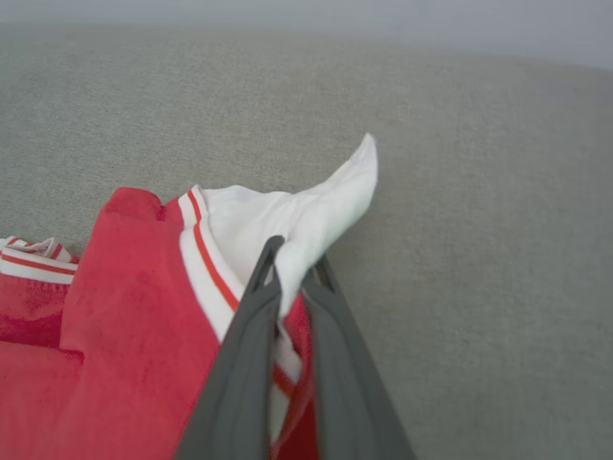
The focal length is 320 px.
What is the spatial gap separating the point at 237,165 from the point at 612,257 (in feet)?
0.896

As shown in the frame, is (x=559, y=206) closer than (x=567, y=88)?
Yes

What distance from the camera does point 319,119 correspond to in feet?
0.854

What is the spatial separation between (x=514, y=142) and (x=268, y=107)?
203mm

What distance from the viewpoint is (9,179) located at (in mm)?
240

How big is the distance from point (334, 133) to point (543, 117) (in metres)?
0.179

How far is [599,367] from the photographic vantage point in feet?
0.614

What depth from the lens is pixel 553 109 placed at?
0.272 m

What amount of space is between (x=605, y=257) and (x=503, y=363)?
10.9 cm

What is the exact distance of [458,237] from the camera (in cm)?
21.6

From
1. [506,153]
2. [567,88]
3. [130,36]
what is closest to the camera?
[506,153]

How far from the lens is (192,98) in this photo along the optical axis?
273 mm

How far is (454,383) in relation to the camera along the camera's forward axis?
0.599 feet

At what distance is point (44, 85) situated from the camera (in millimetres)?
288

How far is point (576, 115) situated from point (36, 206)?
1.495 feet

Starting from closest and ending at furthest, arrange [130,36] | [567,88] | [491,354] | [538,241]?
[491,354] < [538,241] < [567,88] < [130,36]

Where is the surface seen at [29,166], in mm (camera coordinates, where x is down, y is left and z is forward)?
(-54, 236, 244)

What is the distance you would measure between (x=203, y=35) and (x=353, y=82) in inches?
6.98

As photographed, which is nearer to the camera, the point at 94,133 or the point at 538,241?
the point at 538,241

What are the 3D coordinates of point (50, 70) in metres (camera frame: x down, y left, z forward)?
(-0.169, 0.271, 0.301)

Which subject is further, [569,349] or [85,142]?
[85,142]

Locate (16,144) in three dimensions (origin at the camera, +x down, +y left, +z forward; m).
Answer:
(-0.078, 0.261, 0.255)

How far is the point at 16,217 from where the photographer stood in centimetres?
22.6
